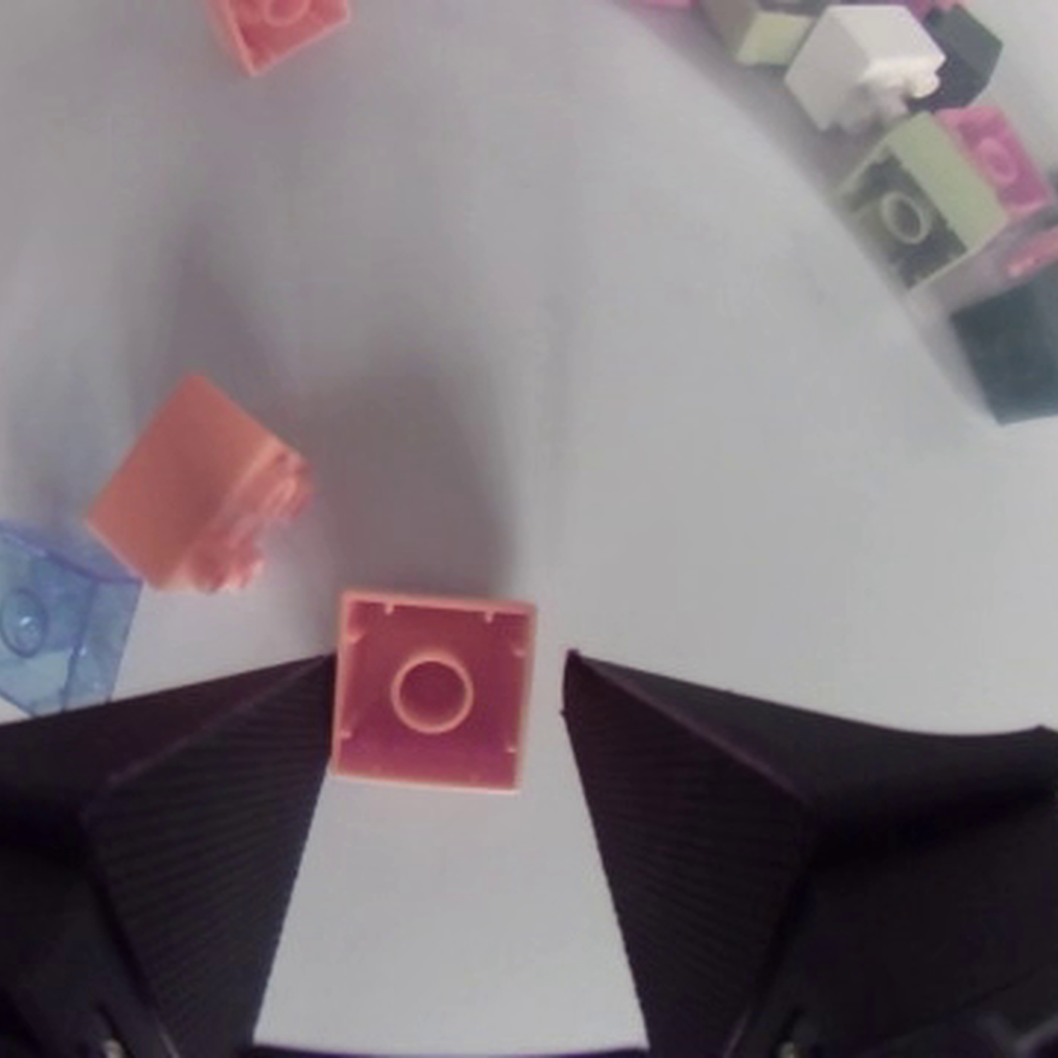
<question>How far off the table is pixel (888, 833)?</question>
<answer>83 mm</answer>
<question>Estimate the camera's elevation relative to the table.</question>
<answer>129 mm</answer>
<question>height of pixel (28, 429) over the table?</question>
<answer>0 mm</answer>
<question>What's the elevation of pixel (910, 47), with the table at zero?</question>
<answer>37 mm</answer>
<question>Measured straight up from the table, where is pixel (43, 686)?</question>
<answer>22 mm</answer>
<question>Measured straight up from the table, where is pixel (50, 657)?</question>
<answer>22 mm</answer>
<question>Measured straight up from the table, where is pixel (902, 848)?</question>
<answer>83 mm</answer>
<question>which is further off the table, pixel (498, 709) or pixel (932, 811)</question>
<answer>Pixel (932, 811)</answer>
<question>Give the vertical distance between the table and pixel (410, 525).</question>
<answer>0 mm</answer>
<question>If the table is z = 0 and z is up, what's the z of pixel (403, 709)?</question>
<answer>16 mm</answer>
